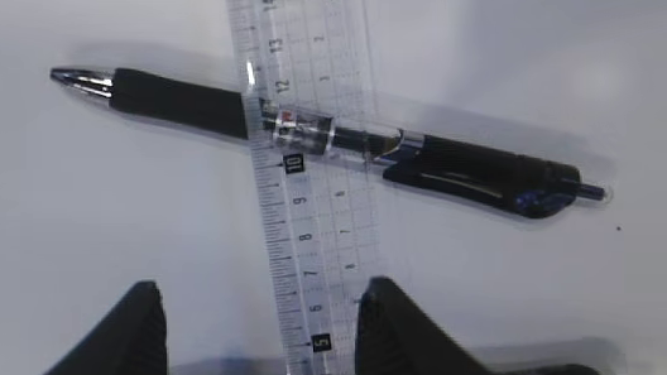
**Sorting the ruler at column 292, row 18 and the black pen at column 519, row 184 by pixel x in ascending order, which comes first, the black pen at column 519, row 184 or the ruler at column 292, row 18?**
The ruler

**Once the picture is rotated 180 degrees, which would have the smaller top-origin y pixel value, the ruler at column 292, row 18 or the black pen at column 519, row 184?**
The black pen

**If you packed items into a bag while scanning the picture left to right, would the ruler at column 292, row 18 go in after the black pen at column 519, row 184?**
No

